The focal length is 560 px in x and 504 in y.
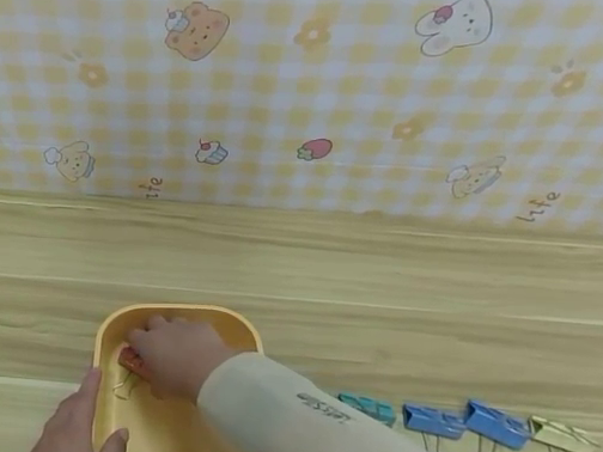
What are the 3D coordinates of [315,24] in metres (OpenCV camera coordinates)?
(0.013, -0.223, 0.574)

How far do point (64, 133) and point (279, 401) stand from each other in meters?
0.446

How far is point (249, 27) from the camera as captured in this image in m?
0.564

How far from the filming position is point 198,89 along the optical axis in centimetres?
61.6

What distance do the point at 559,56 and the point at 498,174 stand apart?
0.580 feet

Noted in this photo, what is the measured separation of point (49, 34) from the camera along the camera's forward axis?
53.0 centimetres

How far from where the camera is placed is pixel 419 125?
0.707 metres

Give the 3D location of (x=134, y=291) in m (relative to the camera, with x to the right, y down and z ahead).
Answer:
(-0.190, 0.086, 0.635)

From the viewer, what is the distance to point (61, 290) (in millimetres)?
607

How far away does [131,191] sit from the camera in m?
0.720

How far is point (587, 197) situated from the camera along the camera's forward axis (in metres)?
0.845

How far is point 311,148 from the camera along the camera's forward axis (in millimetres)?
708

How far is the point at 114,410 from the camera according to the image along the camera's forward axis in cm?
53.0

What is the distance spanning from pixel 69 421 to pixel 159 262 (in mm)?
270

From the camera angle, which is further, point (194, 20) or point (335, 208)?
point (335, 208)

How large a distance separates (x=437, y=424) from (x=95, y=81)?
0.526 meters

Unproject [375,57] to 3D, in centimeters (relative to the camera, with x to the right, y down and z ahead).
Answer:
(7.4, -19.5, 62.2)

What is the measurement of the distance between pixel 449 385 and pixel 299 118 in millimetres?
355

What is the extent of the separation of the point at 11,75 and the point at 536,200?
68.5 centimetres
